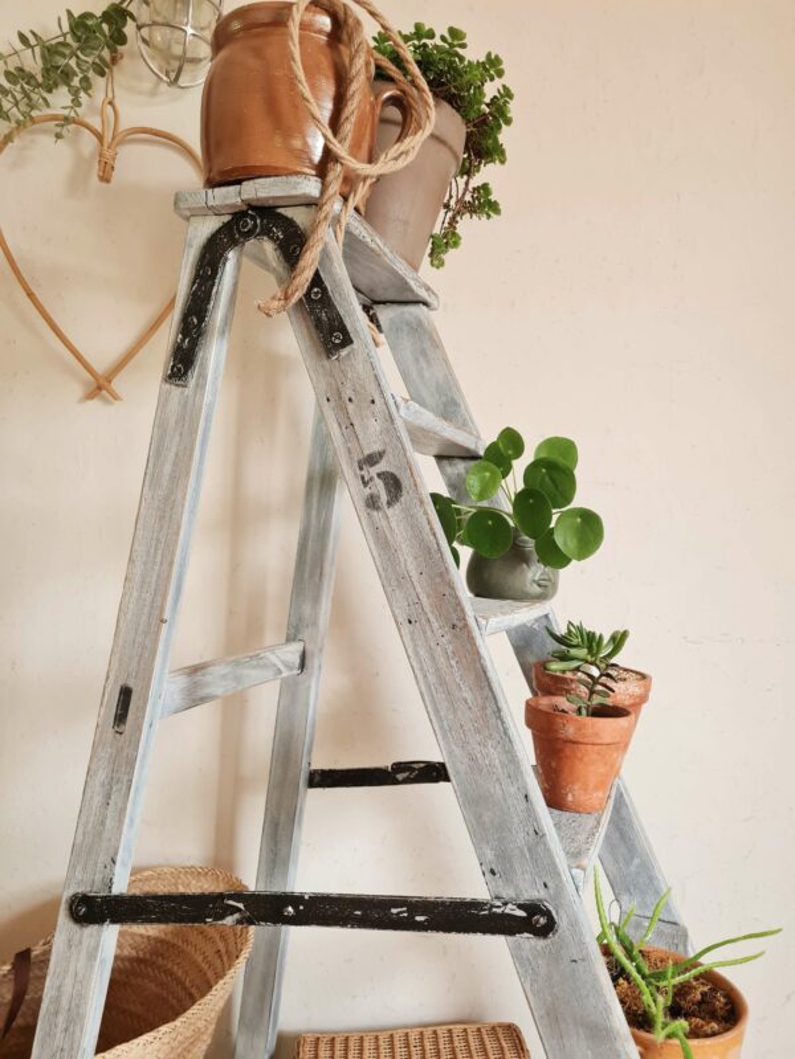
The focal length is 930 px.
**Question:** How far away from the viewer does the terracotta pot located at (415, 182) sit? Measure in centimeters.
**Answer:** 110.5 cm, roughly.

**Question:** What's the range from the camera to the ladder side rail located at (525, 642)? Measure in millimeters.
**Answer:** It's roughly 1219 mm from the lens.

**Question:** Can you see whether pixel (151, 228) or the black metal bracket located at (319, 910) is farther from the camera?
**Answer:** Pixel (151, 228) is the farther one.

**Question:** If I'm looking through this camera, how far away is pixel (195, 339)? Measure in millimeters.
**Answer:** About 934 mm from the camera.

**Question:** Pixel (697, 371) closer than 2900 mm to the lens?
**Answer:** Yes

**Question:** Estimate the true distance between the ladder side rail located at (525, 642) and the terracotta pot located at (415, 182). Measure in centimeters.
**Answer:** Just about 59.0 cm.

